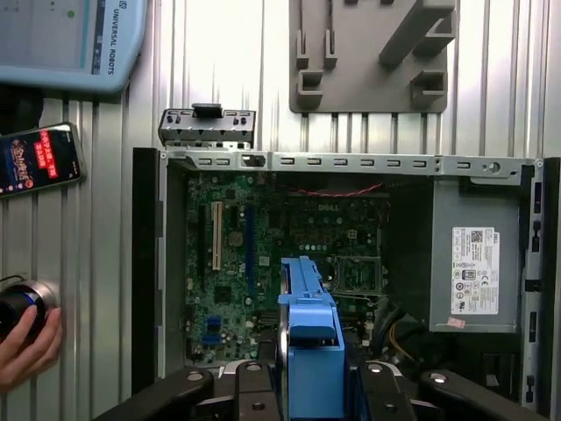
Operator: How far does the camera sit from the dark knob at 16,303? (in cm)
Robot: ~41.8 cm
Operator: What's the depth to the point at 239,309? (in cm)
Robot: ~44.3 cm
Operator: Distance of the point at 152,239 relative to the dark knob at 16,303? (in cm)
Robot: ~26.8 cm
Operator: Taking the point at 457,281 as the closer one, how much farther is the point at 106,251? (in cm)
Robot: ~15.4 cm
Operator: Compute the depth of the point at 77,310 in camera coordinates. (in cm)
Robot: ~46.0 cm
